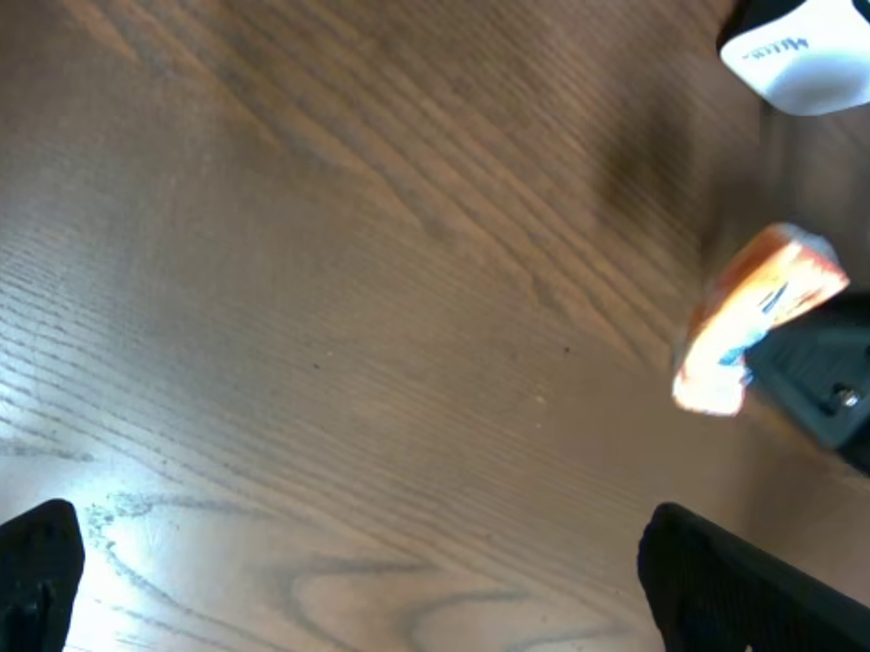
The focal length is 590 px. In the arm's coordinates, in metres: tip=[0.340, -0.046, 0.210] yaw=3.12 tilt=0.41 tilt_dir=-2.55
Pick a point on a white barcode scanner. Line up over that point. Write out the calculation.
White barcode scanner: at (821, 53)
Going straight down, the gripper lands at: (209, 302)
Gap right in the image: about 0.325 m
Gap up in the image: about 0.134 m
Image right, in the arm's axes = (cos(yaw), sin(yaw)) = (cos(3.12), sin(3.12)) = (-1.000, 0.022)
Image up, in the arm's axes = (-sin(yaw), cos(yaw)) = (-0.022, -1.000)
Move = gap right * image right + gap up * image up = 0.325 * (-1.000, 0.022) + 0.134 * (-0.022, -1.000) = (-0.328, -0.127) m
New position = tip + move = (0.340, -0.046) + (-0.328, -0.127) = (0.012, -0.173) m
Length of the move = sqrt((-0.328)^2 + (-0.127)^2) = 0.352 m
Lined up before the move (within 0.02 m)? 0.352 >= 0.02, so no
